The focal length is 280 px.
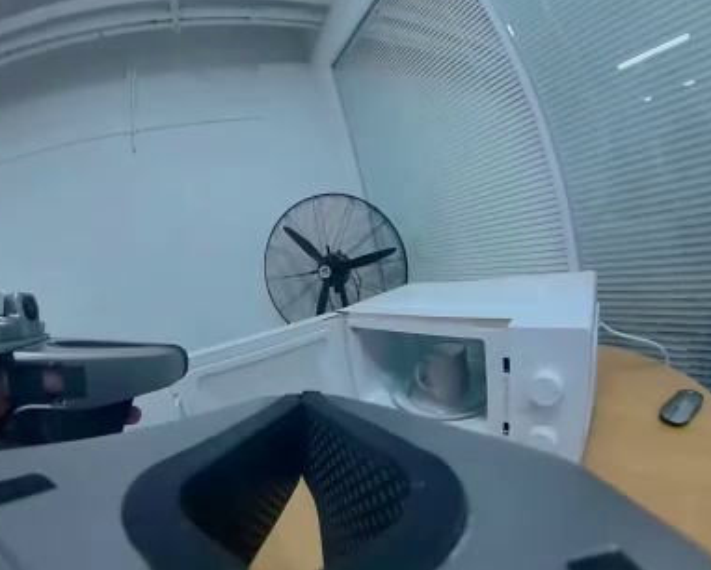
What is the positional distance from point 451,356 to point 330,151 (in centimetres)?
164.8

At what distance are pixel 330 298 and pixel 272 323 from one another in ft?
1.373

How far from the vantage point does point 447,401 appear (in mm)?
558

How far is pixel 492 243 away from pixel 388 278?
0.536m

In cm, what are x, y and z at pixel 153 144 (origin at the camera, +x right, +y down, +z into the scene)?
(-120.7, -85.1, 130.3)

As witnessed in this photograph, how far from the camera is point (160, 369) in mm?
144

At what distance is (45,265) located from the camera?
1.033 meters

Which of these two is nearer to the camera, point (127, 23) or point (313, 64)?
point (127, 23)

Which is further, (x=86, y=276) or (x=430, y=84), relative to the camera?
(x=86, y=276)

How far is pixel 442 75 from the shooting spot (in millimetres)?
971

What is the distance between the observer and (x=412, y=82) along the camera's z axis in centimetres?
110.9

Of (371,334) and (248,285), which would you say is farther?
(248,285)

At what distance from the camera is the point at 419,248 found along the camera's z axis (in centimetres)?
139.2

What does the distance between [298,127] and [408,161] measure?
0.882 metres

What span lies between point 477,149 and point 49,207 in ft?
7.393

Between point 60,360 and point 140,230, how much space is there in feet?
5.378

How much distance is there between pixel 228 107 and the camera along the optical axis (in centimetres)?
149.9

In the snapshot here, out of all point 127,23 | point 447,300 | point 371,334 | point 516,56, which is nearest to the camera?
point 447,300

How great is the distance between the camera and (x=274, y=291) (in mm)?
1490

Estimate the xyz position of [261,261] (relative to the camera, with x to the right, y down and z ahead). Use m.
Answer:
(-0.554, -0.134, 1.598)

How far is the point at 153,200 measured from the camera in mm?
1325

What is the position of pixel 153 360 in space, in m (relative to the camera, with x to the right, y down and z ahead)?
(-0.118, 0.048, 0.140)

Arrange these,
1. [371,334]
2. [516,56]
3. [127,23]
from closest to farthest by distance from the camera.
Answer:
[371,334] < [516,56] < [127,23]
